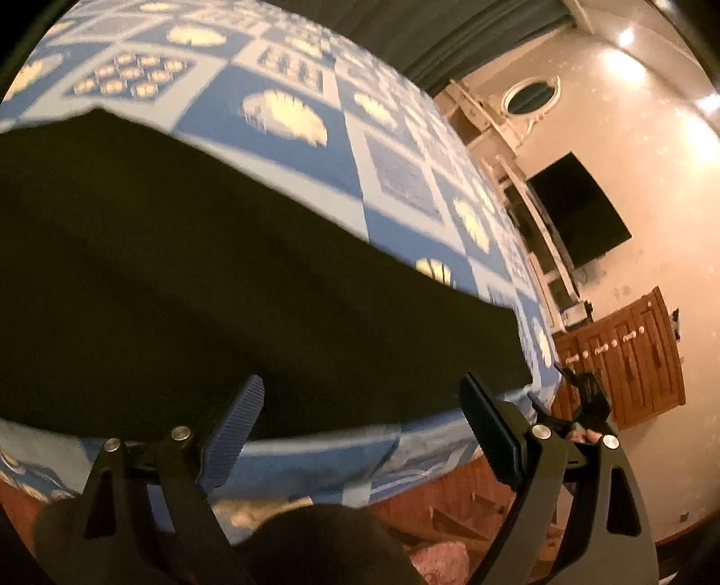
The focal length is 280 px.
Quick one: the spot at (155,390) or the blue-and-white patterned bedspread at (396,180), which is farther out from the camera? The blue-and-white patterned bedspread at (396,180)
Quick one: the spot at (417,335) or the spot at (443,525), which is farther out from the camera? The spot at (443,525)
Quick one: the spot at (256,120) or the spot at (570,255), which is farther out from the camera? The spot at (570,255)
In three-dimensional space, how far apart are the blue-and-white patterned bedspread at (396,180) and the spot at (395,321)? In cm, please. 25.4 cm
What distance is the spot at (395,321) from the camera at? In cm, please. 24.1 cm
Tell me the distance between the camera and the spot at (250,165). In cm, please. 21.7 cm
